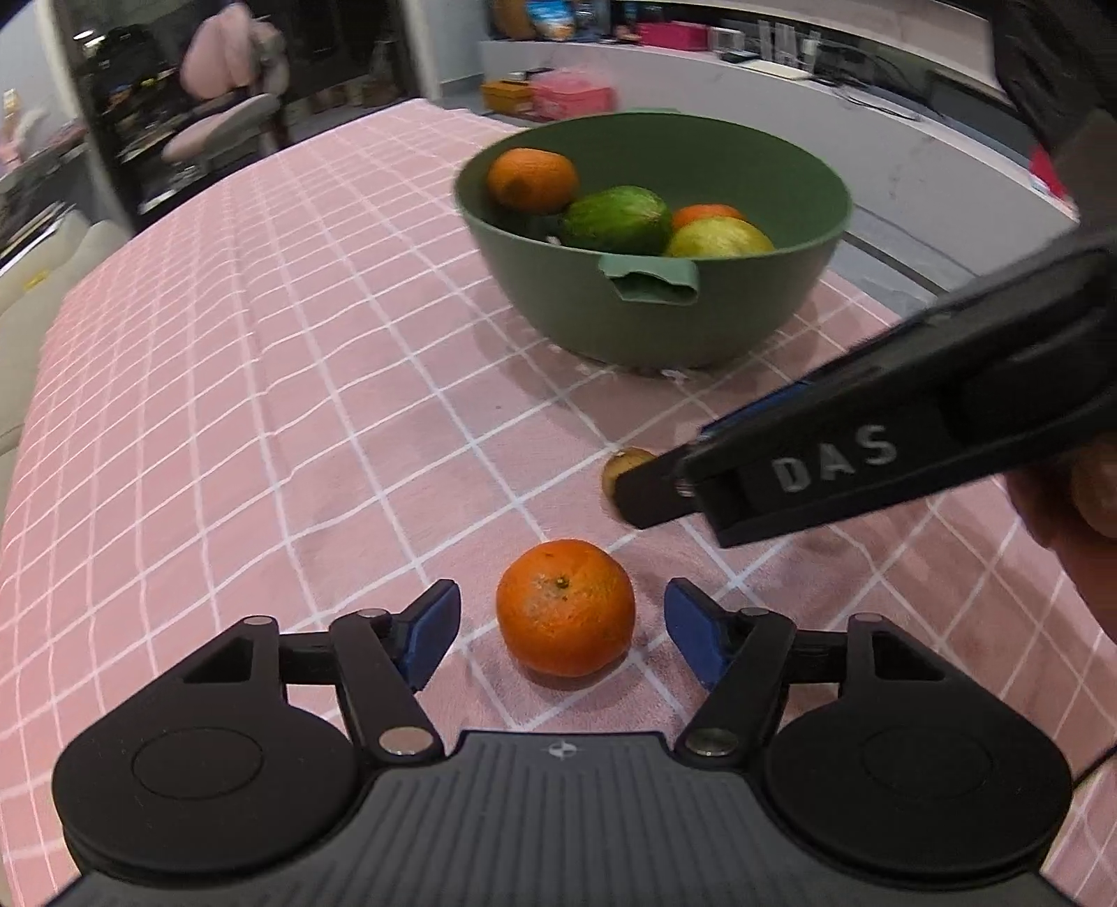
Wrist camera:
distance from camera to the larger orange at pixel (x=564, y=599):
142 millimetres
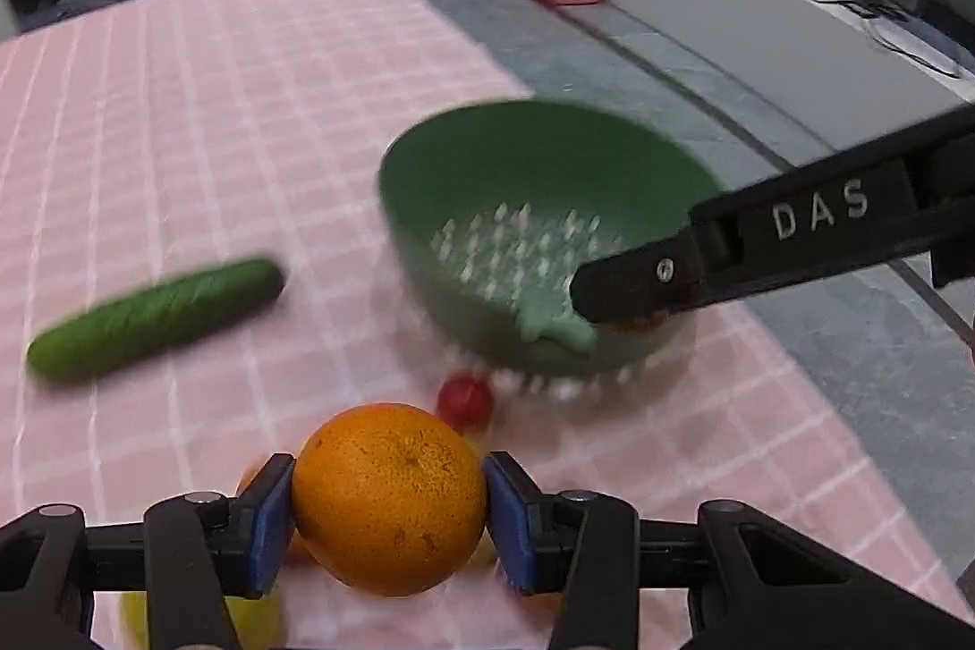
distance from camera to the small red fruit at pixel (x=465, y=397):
321 millimetres
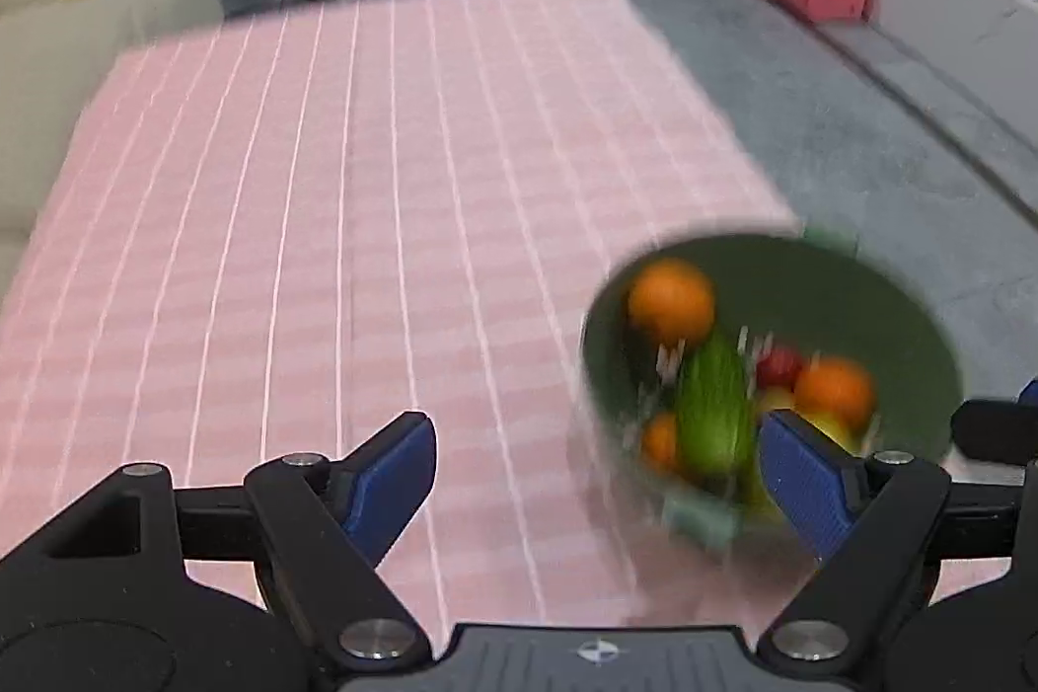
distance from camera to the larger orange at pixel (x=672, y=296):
380 millimetres
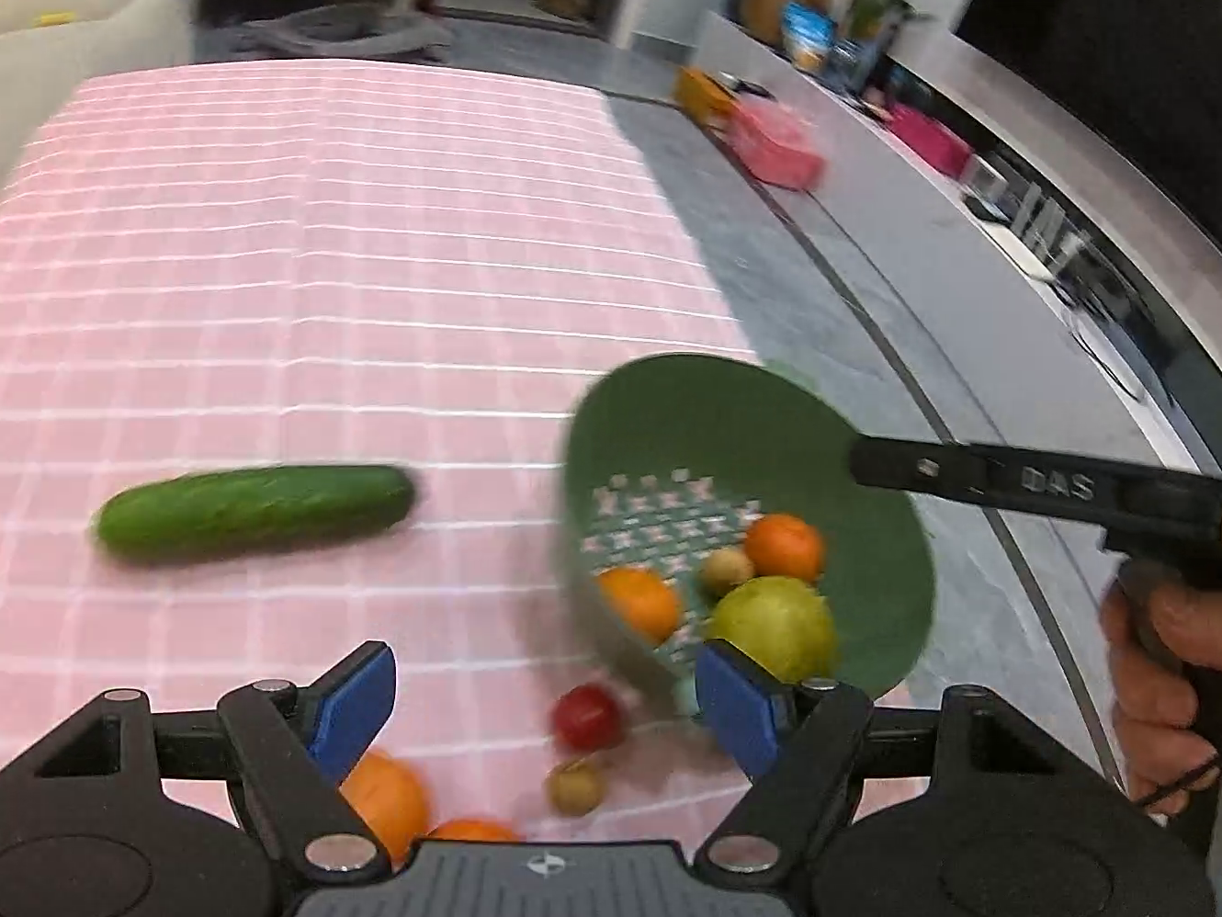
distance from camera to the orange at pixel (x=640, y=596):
302 millimetres
